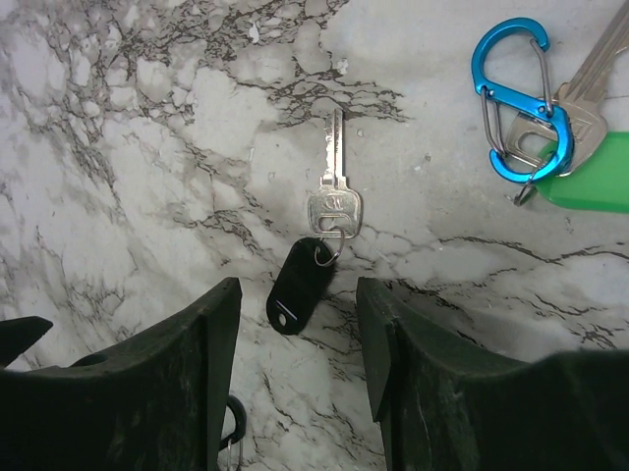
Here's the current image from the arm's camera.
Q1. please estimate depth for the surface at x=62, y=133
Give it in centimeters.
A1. 30.1 centimeters from the camera.

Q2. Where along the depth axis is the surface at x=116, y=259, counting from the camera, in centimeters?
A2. 26.2 centimeters or so.

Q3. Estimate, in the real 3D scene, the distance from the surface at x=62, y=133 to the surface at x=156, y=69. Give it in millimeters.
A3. approx 129 millimeters

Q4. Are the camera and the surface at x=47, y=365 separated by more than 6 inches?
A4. Yes.

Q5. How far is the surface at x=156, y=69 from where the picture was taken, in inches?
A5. Roughly 9.0 inches.

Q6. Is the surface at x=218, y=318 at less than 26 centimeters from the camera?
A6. Yes.

